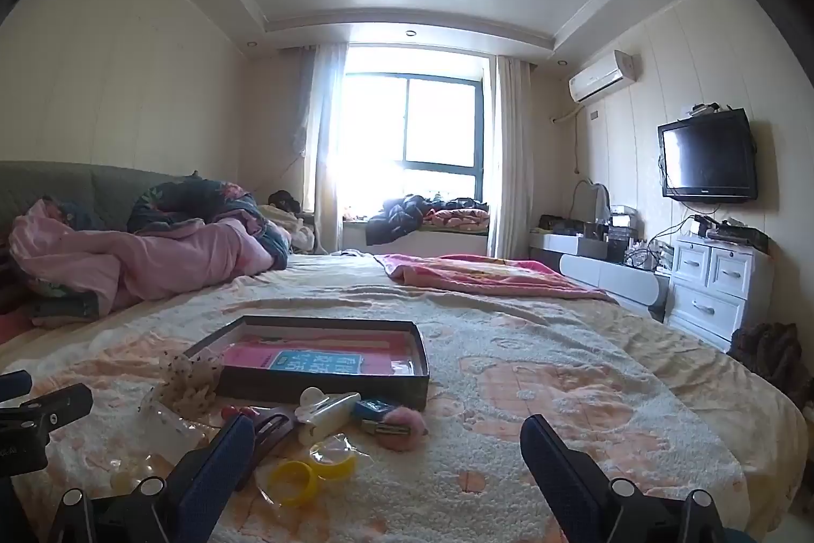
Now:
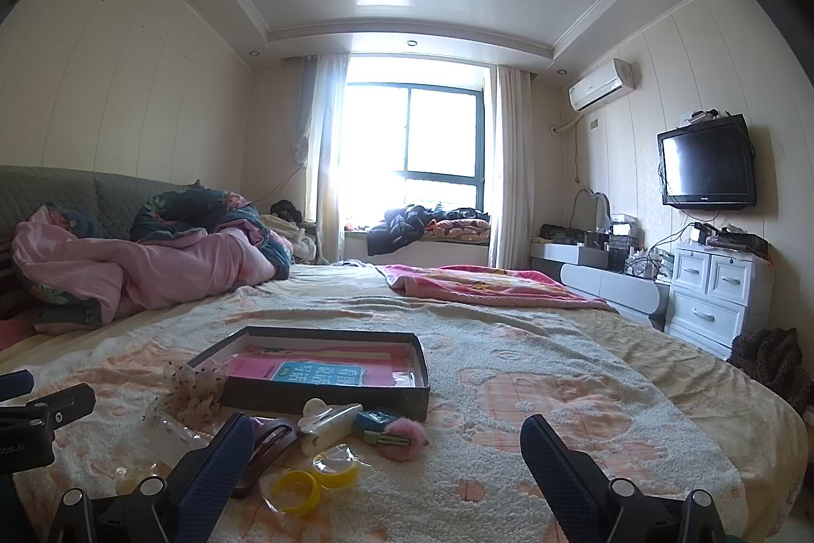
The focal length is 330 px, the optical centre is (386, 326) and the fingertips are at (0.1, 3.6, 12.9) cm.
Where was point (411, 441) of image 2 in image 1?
[411, 430]
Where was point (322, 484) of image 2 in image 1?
[320, 474]
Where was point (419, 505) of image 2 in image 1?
[419, 496]
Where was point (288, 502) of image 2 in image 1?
[284, 493]
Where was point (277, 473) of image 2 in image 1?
[273, 464]
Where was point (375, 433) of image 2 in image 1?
[373, 422]
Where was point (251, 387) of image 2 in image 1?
[247, 376]
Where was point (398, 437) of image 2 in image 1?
[397, 426]
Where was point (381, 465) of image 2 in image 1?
[380, 455]
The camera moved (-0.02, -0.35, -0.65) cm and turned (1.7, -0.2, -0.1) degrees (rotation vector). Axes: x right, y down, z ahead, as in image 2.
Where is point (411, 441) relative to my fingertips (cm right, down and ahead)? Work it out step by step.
Same point in image 1: (411, 430)
Lens distortion: small
Without the rotation = (411, 430) rotated by (-1.7, 0.2, 0.1) degrees = (412, 441)
Shift in x = 412 - 411 = 1 px, too small to triangulate
Estimated depth ≈ 26.3 cm
Right of the camera ≈ 2.1 cm
Down from the camera ≈ 9.6 cm
From the fingertips = (right, down, depth) - fingertips = (2.1, 9.6, 26.3) - (0.1, 3.6, 12.9) = (2.0, 6.0, 13.4) cm
Between the fingers? no
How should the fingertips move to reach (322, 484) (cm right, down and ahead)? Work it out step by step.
Same point in image 1: (320, 474)
Lens distortion: too large to triangulate
Estimated depth ≈ 22.3 cm
Right of the camera ≈ -4.8 cm
Down from the camera ≈ 11.8 cm
From the fingertips = (right, down, depth) - fingertips = (-4.8, 11.8, 22.3) - (0.1, 3.6, 12.9) = (-4.9, 8.2, 9.4) cm
Between the fingers? no
